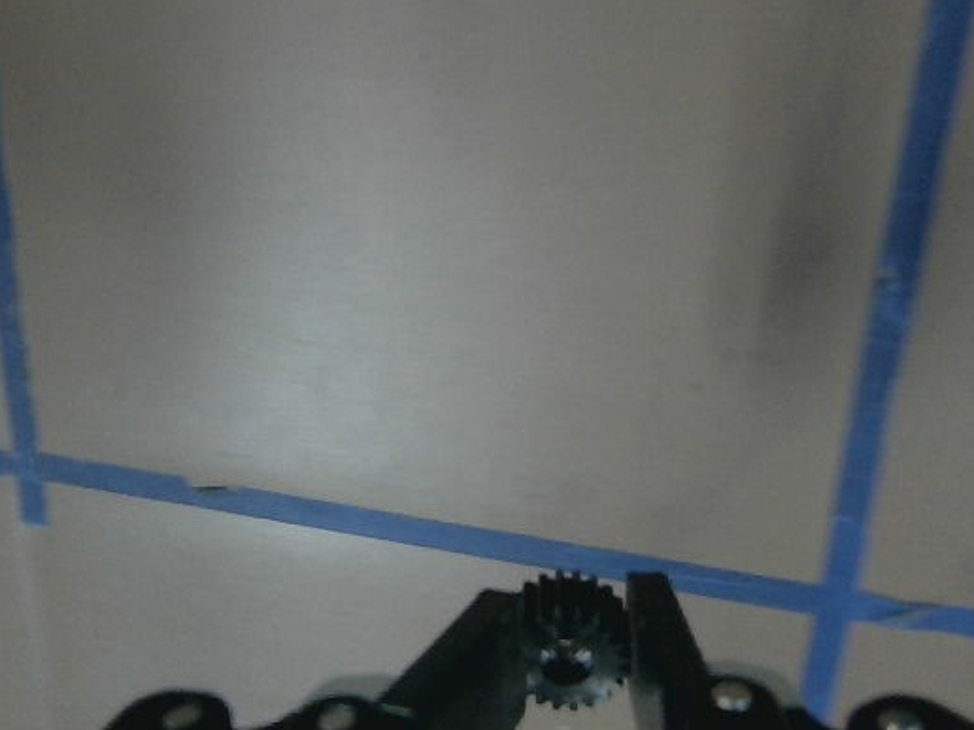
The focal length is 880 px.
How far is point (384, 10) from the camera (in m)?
0.215
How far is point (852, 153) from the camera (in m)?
0.206
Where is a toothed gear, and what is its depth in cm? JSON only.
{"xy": [576, 623], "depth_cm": 14.3}
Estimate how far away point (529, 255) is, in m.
0.228
